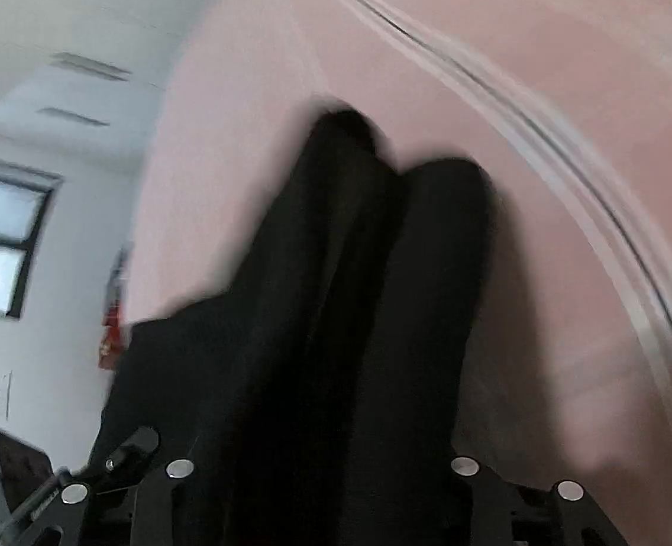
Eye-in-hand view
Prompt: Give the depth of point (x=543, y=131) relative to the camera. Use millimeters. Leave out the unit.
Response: 111

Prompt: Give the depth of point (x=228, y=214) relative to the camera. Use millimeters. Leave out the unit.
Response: 280

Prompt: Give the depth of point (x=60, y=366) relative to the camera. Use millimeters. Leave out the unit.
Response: 1456

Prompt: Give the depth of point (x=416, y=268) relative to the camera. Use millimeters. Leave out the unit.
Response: 111

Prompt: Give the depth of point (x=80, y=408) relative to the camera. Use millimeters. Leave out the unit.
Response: 1434

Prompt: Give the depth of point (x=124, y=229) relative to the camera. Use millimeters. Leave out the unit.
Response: 2051

